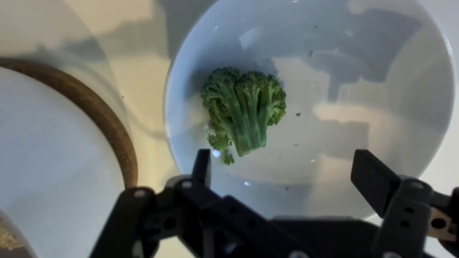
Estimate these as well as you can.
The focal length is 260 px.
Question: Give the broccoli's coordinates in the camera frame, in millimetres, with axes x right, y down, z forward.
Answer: (8, -24, 185)

